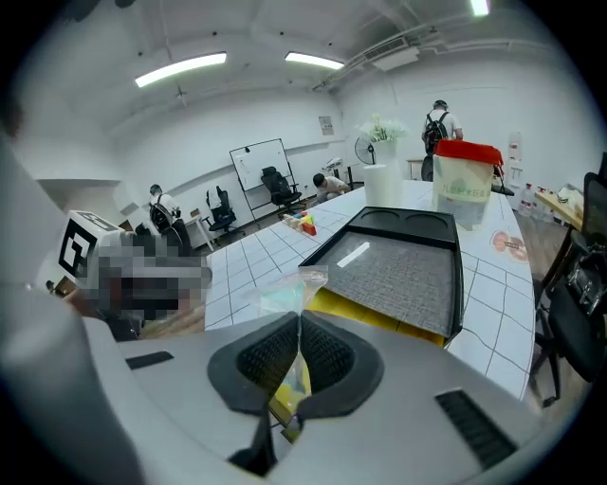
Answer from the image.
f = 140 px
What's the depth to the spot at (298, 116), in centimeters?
That's 305.6 centimeters.
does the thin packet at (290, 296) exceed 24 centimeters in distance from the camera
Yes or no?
No
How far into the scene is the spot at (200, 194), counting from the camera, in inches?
I'd estimate 104.1 inches.
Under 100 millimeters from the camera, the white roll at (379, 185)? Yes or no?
No
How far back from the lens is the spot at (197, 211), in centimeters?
269.3 centimeters from the camera.
